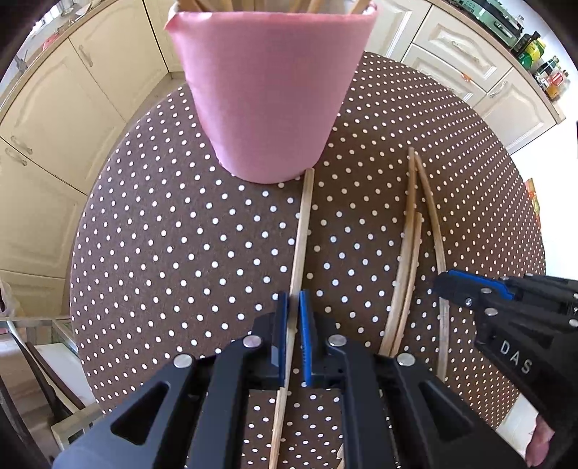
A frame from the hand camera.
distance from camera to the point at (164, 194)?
137 millimetres.

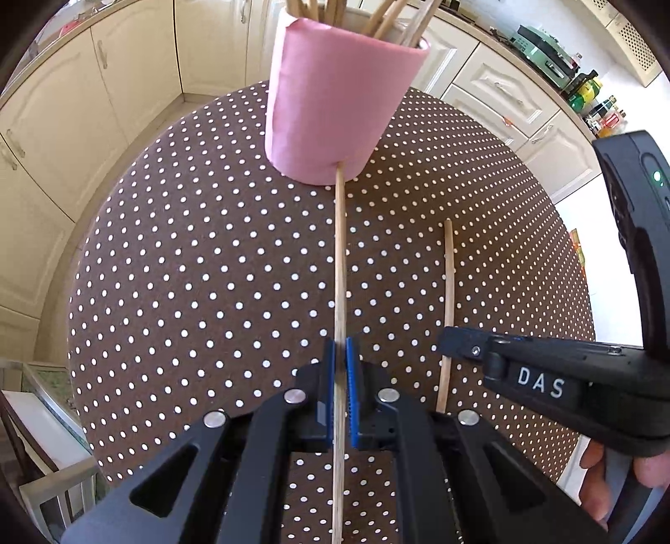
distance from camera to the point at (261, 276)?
149 millimetres.

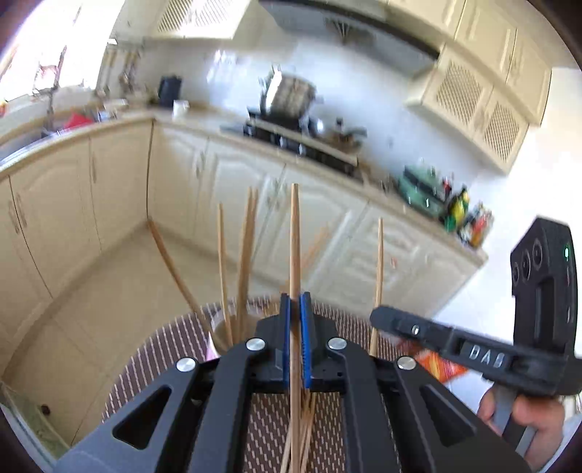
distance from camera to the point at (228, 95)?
1299 millimetres.

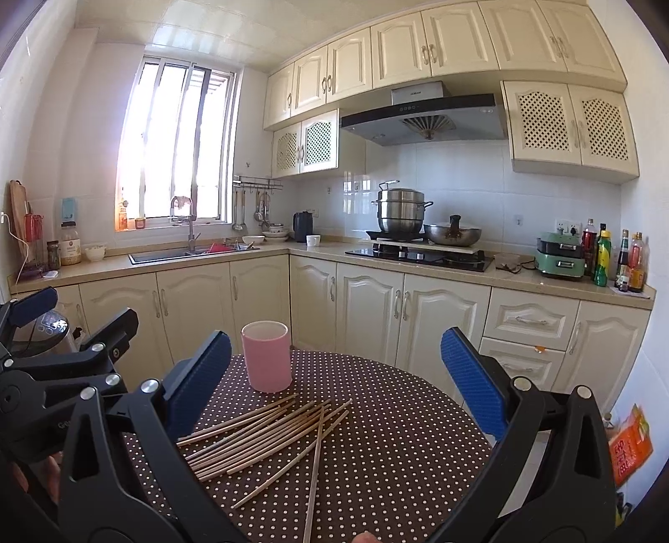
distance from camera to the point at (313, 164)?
1843 millimetres.

